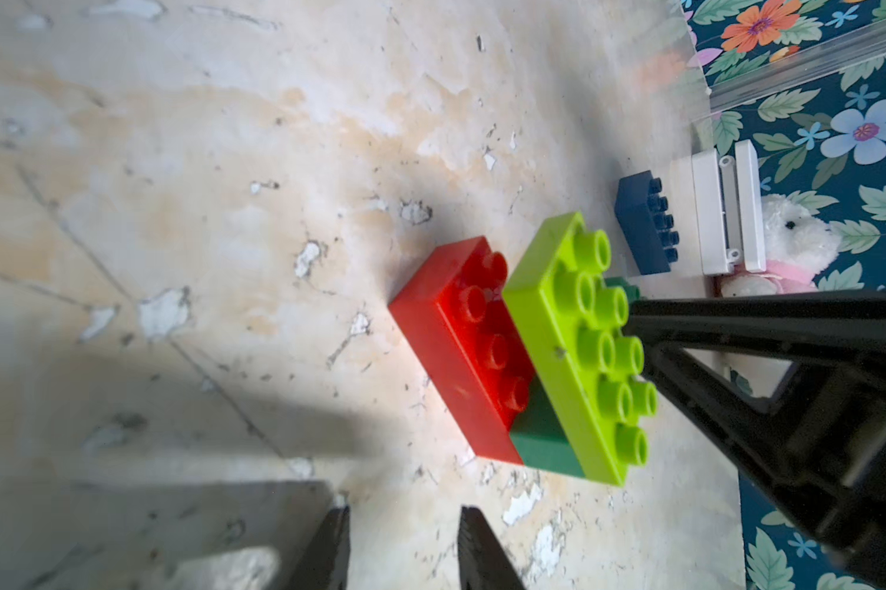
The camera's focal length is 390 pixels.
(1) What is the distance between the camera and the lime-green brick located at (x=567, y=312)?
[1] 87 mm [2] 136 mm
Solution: 1
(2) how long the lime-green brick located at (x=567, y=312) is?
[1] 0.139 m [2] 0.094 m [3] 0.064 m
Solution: 3
